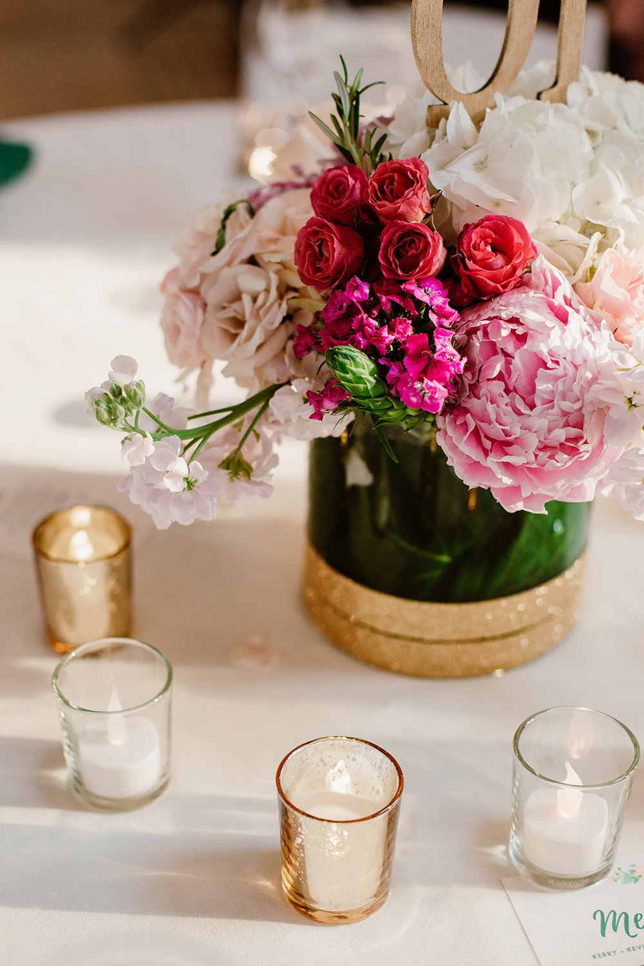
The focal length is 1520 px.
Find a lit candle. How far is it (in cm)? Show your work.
Pixel: (340, 843)
Endpoints: (335, 766), (346, 909)
Size in the image = sqrt((346 - 335)**2 + (909 - 766)**2) = 143 px
Actual size ~ 6.3 cm
Distance = focal length * actual size / size in the image = 1520 * 6.3 / 143 = 67.0 cm
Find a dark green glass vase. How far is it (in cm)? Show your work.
Pixel: (433, 550)
Endpoints: (309, 498), (574, 612)
Size in the image = sqrt((574 - 309)**2 + (612 - 498)**2) = 288 px
Actual size ~ 15.0 cm
Distance = focal length * actual size / size in the image = 1520 * 15.0 / 288 = 79.2 cm
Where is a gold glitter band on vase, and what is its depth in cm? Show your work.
Pixel: (441, 623)
Endpoints: (312, 617), (568, 629)
Size in the image = sqrt((568 - 312)**2 + (629 - 617)**2) = 256 px
Actual size ~ 13.9 cm
Distance = focal length * actual size / size in the image = 1520 * 13.9 / 256 = 82.5 cm
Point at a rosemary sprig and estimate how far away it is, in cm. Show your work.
Pixel: (350, 123)
Endpoints: (340, 57), (367, 173)
Size in the image = sqrt((367 - 340)**2 + (173 - 57)**2) = 119 px
Actual size ~ 5.6 cm
Distance = focal length * actual size / size in the image = 1520 * 5.6 / 119 = 71.5 cm
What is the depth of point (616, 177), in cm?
69.2
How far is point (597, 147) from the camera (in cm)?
71.3
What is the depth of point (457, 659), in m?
0.82
